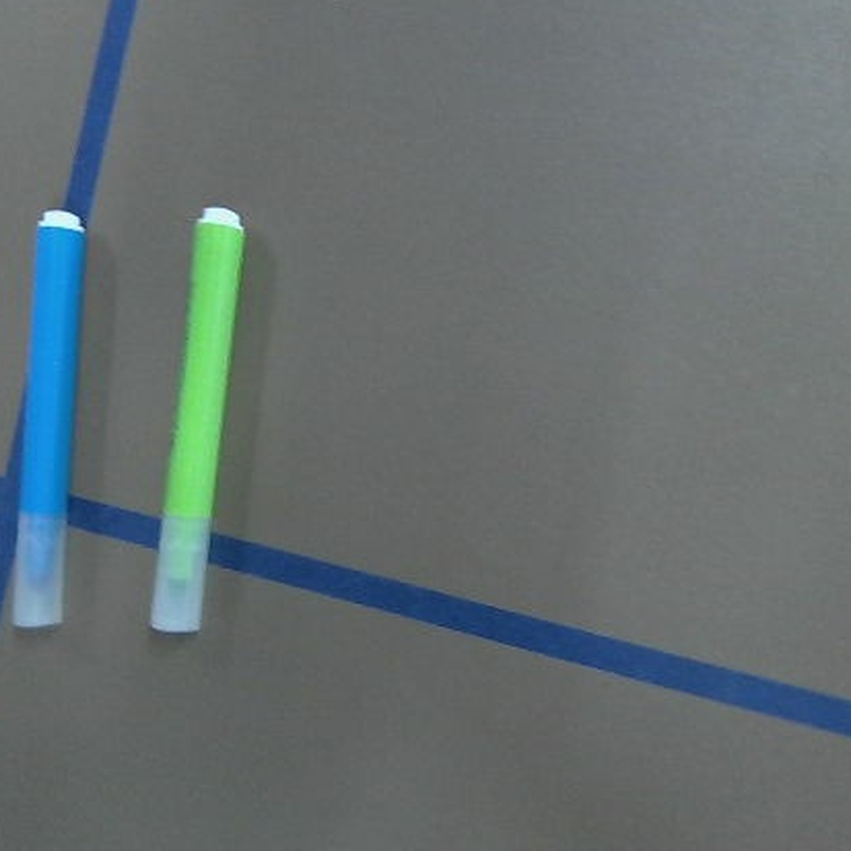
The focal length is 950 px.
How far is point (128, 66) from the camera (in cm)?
32.1
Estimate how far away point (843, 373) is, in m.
0.28
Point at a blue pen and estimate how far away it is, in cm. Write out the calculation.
Position in the image: (58, 273)
Edges: (35, 624), (63, 211)
Size in pixels = sqrt((63 - 35)^2 + (624 - 211)^2) = 414 px
Physical size: about 13.3 cm
Depth = focal length * physical size / size in pixels = 950 * 13.3 / 414 = 30.5 cm
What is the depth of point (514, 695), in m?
0.29
